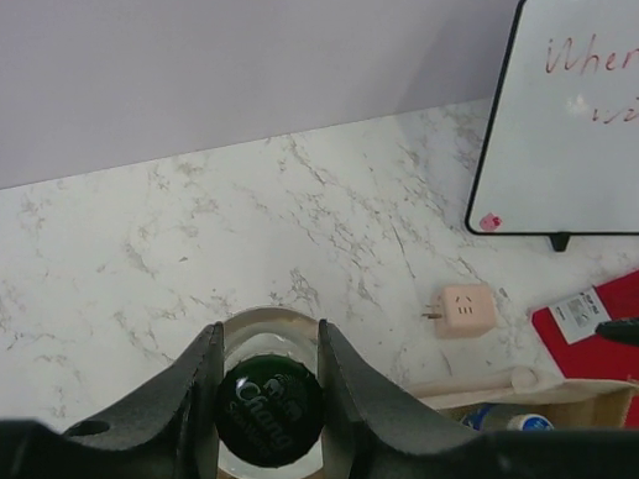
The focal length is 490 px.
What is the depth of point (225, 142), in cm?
72.5
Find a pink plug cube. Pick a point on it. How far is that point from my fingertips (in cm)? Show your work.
Where the fingertips would meet: pixel (272, 330), depth ≈ 14.9 cm
Pink plug cube: pixel (464, 305), depth ≈ 57.7 cm
Forward = object depth - fingertip depth = 57.7 - 14.9 = 42.8 cm
Right of the fingertips ≈ 22.3 cm
Down from the fingertips ≈ 2.4 cm
Distance = √(forward² + right² + down²) = √(42.8² + 22.3² + 2.4²) = 48.3 cm
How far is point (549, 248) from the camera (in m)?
0.672
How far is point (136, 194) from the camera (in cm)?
69.5
